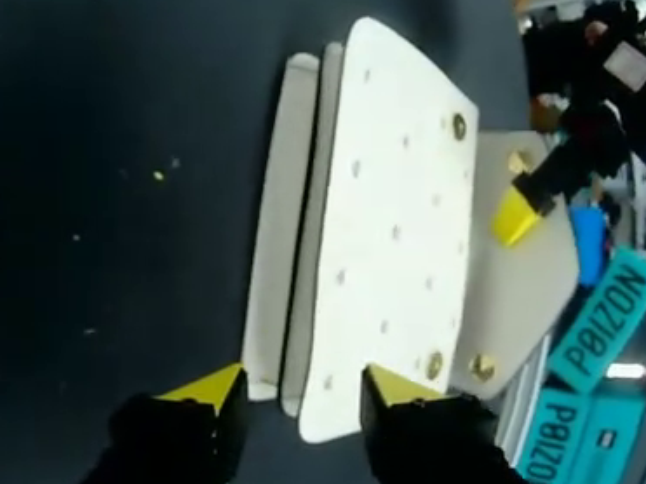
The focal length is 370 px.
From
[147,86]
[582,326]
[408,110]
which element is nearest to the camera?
[147,86]

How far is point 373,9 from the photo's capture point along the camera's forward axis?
25.3cm

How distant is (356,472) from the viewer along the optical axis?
25.6 centimetres

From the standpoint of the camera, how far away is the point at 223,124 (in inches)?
6.82

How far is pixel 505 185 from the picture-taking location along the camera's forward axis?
233 millimetres

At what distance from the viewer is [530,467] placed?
2.408ft

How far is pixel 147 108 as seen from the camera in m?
0.14

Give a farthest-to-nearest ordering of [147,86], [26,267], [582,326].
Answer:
1. [582,326]
2. [147,86]
3. [26,267]

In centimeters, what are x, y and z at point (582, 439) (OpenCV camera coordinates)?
(65.8, 50.0, 66.0)

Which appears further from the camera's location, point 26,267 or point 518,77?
point 518,77

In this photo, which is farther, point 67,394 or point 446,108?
point 446,108

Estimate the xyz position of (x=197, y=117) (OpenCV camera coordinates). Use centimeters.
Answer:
(-6.0, -6.0, 16.3)

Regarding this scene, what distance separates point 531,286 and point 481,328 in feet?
0.15

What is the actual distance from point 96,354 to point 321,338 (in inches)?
3.84

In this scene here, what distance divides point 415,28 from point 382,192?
227mm

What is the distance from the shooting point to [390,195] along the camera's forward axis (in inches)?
6.65

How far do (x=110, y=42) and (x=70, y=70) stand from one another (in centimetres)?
2.3

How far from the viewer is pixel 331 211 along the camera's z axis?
0.14 m

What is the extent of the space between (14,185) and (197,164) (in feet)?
0.28

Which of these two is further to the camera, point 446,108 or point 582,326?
point 582,326

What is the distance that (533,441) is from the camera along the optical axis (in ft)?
2.46

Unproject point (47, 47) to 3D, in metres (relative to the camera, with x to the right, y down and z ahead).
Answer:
(-0.117, -0.082, 0.108)

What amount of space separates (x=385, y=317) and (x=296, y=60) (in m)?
0.14
